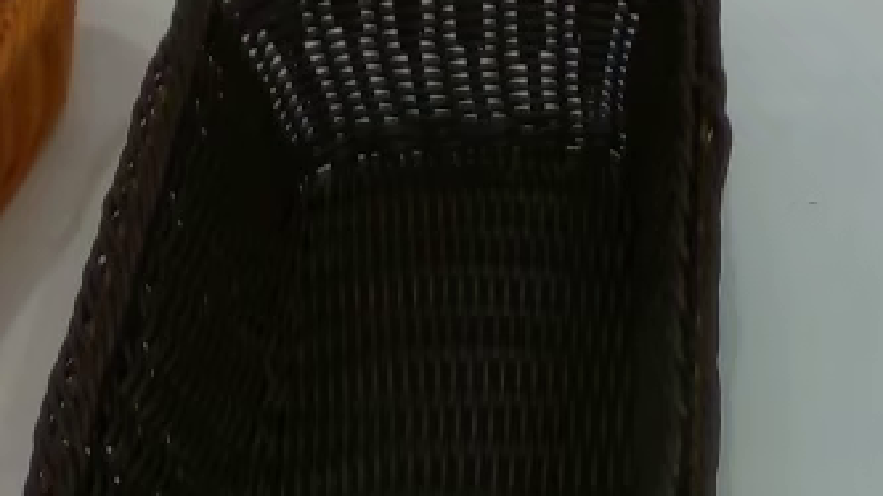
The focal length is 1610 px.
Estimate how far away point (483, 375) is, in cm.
57.9
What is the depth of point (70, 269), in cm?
62.7
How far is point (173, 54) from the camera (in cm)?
54.9
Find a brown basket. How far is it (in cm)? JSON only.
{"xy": [383, 409], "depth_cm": 57.2}
